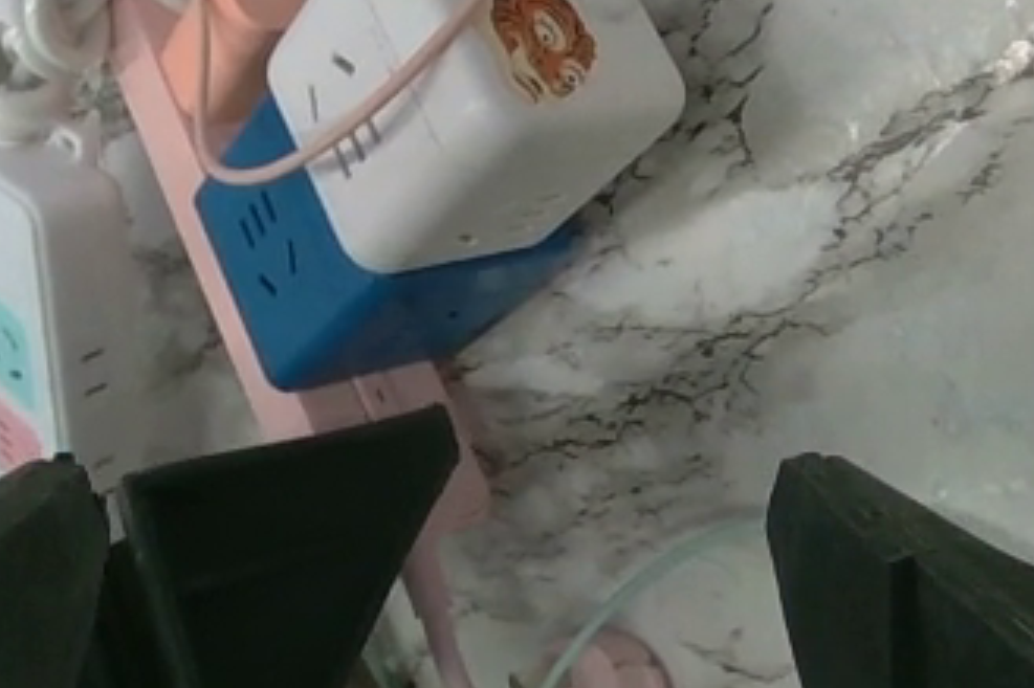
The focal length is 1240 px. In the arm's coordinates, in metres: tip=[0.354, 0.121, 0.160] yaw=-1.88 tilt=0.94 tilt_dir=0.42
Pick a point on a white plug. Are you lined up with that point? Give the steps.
White plug: pixel (557, 89)
Spot straight below the gripper: (932, 294)
Offset right in the image ≈ -0.046 m
Offset up in the image ≈ 0.042 m
Image right, in the arm's axes = (cos(yaw), sin(yaw)) = (cos(-1.88), sin(-1.88)) = (-0.304, -0.953)
Image up, in the arm's axes = (-sin(yaw), cos(yaw)) = (0.953, -0.304)
Move = offset right × image right + offset up × image up = -0.046 × (-0.304, -0.953) + 0.042 × (0.953, -0.304) = (0.054, 0.031) m
Target = tip + move = (0.354, 0.121) + (0.054, 0.031) = (0.408, 0.152) m
Length of the move = √(0.054² + 0.031²) = 0.062 m
Lined up (within 0.02 m)? 0.062 ≥ 0.02, so no
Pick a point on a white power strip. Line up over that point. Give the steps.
White power strip: pixel (33, 278)
Spot straight below the gripper: (932, 294)
Offset right in the image ≈ -0.226 m
Offset up in the image ≈ -0.013 m
Image right, in the arm's axes = (cos(yaw), sin(yaw)) = (cos(-1.88), sin(-1.88)) = (-0.304, -0.953)
Image up, in the arm's axes = (-sin(yaw), cos(yaw)) = (0.953, -0.304)
Move = offset right × image right + offset up × image up = -0.226 × (-0.304, -0.953) + (-0.013) × (0.953, -0.304) = (0.056, 0.219) m
Target = tip + move = (0.354, 0.121) + (0.056, 0.219) = (0.410, 0.340) m
Length of the move = √(0.056² + 0.219²) = 0.226 m
Lined up before the move (within 0.02 m)? 0.226 ≥ 0.02, so no
